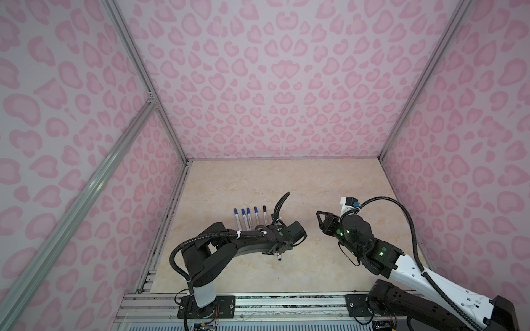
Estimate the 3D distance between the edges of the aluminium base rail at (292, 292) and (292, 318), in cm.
8.2
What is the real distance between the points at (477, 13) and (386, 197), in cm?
68.7
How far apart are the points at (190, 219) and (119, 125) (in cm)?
48.8
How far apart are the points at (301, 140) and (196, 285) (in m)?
0.903
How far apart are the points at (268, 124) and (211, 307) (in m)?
0.835
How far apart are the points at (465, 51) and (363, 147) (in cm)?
57.1
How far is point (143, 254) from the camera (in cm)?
89.4
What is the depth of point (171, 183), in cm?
113.3
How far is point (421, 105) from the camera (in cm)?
93.3
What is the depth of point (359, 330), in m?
0.706
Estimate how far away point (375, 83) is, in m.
0.931
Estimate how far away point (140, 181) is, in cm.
89.3
